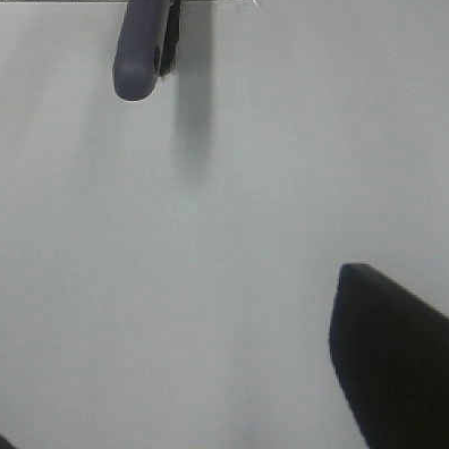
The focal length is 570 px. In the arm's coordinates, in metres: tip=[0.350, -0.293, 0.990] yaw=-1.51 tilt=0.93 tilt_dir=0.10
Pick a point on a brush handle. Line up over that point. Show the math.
Brush handle: pixel (150, 19)
Where the gripper would land: (168, 440)
Error right in the picture ≈ -0.004 m
Error up in the picture ≈ 0.237 m
Picture right, in the arm's axes = (cos(yaw), sin(yaw)) = (cos(-1.51), sin(-1.51)) = (0.061, -0.998)
Picture up, in the arm's axes = (-sin(yaw), cos(yaw)) = (0.998, 0.061)
Move = error right × picture right + error up × picture up = -0.004 × (0.061, -0.998) + 0.237 × (0.998, 0.061) = (0.236, 0.018) m
Target = tip + move = (0.350, -0.293) + (0.236, 0.018) = (0.586, -0.275) m
Distance to move = √(0.236² + 0.018²) = 0.237 m
Lined up before moving (within 0.02 m)? 0.237 ≥ 0.02, so no
